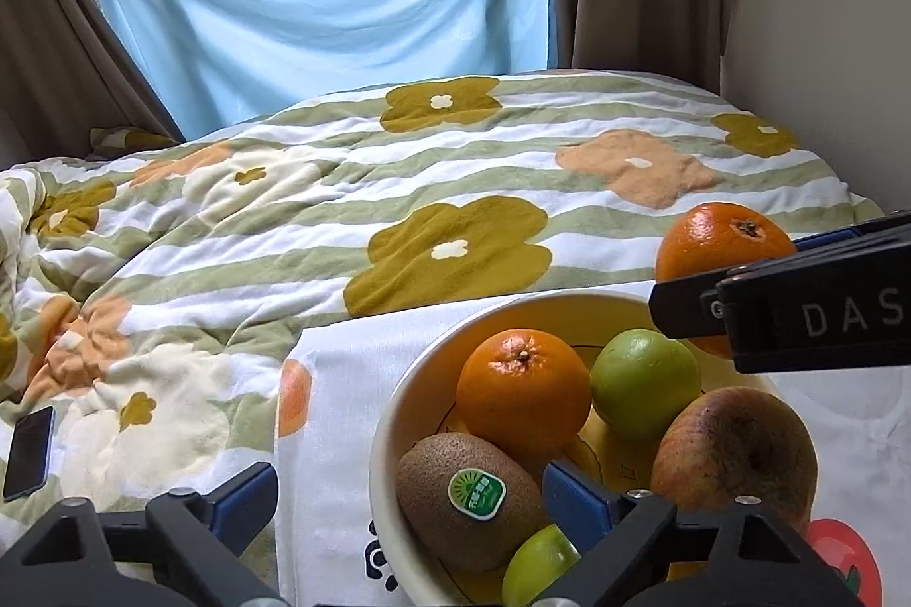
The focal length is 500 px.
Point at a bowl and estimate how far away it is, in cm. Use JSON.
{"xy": [585, 317], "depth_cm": 25.6}
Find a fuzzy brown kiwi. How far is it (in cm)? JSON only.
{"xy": [471, 545], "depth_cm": 17.5}
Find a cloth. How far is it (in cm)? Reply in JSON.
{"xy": [243, 18], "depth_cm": 112.3}
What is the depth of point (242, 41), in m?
1.18
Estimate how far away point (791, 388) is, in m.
0.23
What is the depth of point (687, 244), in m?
0.14
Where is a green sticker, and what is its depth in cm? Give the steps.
Pixel: (475, 494)
Edges: (449, 480), (500, 505)
Apparent size = sqrt((500 - 449)^2 + (505 - 480)^2) = 57 px
Physical size: about 2.2 cm
Depth = focal length * physical size / apparent size = 500 * 2.2 / 57 = 19.3 cm
